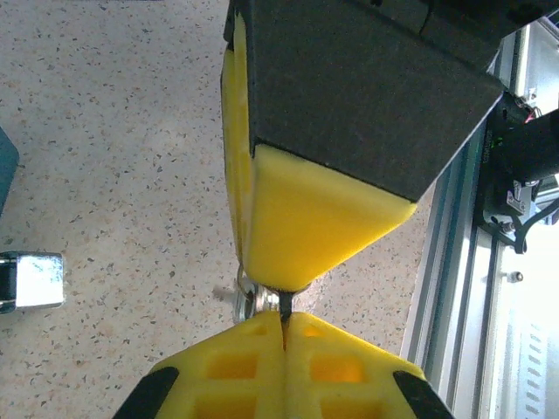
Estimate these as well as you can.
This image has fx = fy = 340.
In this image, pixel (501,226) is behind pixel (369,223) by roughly 27.9 centimetres.
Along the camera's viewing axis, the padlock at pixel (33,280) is 16.9 centimetres out.
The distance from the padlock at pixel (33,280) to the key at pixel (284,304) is 14.8 centimetres.
